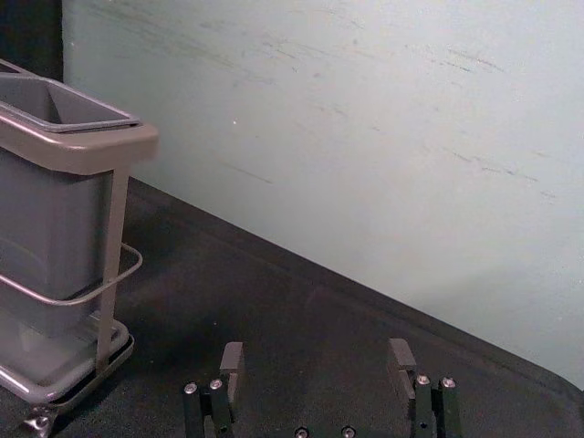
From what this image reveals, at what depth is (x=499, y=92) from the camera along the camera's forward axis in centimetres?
56.2

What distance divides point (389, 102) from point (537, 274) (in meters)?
0.407

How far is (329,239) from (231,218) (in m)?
0.222

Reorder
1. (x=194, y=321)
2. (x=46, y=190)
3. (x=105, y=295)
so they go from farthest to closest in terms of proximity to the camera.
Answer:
1. (x=194, y=321)
2. (x=105, y=295)
3. (x=46, y=190)

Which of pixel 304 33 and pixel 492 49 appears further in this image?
pixel 304 33

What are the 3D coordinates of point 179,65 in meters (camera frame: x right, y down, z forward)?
(-0.221, -0.305, 0.704)

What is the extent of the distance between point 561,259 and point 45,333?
0.741m

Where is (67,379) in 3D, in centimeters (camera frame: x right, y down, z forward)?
(-12.7, 9.1, 20.2)

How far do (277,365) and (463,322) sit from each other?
0.564 meters

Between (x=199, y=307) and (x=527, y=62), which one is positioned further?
(x=527, y=62)

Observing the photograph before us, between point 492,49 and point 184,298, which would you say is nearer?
point 184,298

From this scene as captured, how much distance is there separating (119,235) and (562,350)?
816 mm

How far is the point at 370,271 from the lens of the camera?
0.736 meters

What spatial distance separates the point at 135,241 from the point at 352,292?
0.774 ft

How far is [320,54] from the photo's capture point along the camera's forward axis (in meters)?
0.619

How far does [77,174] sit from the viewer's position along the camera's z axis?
154mm

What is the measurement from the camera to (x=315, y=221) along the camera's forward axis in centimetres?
73.4

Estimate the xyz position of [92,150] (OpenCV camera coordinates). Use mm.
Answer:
(-77, -27, 139)

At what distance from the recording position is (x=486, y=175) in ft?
1.999

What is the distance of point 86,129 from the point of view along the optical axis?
0.490 feet

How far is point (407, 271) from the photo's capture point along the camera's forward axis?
71.2 cm

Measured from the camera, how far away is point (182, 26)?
0.675m

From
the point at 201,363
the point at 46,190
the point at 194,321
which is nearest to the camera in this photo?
the point at 46,190
